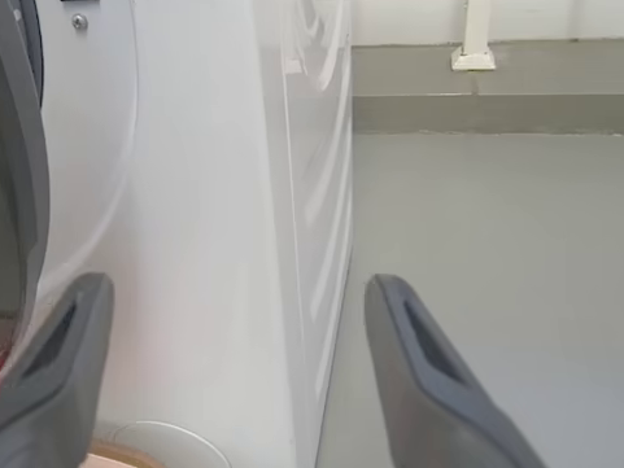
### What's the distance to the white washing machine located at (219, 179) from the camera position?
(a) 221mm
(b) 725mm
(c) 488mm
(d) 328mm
d

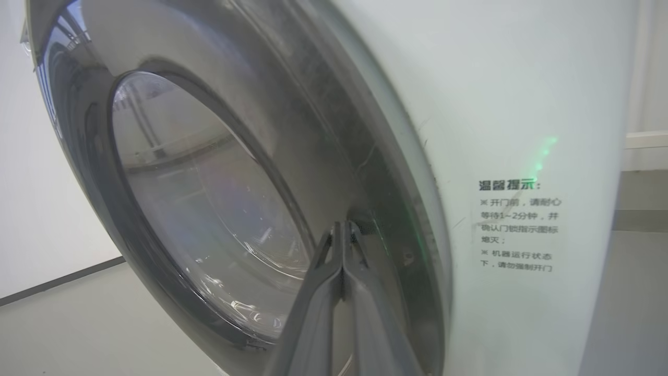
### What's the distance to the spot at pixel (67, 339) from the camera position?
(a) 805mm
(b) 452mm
a

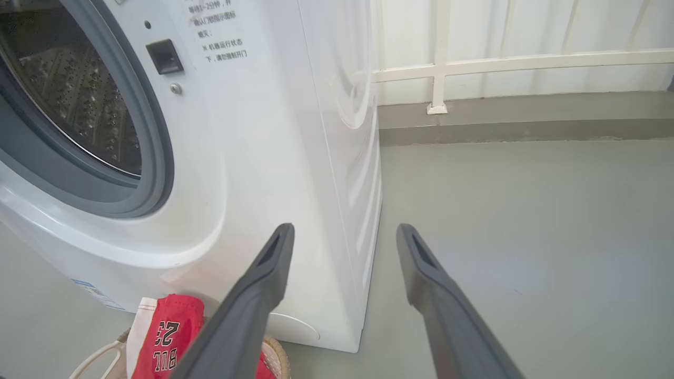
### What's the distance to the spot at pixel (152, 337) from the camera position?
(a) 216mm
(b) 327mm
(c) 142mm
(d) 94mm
b

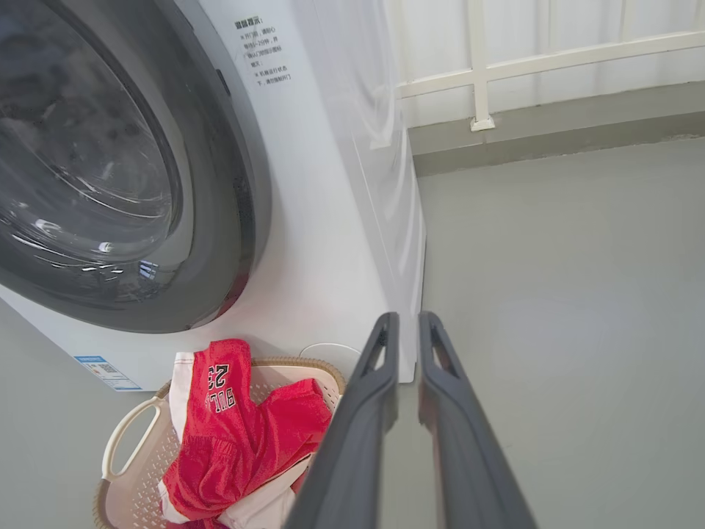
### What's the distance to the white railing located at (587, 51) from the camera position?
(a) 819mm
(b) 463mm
a

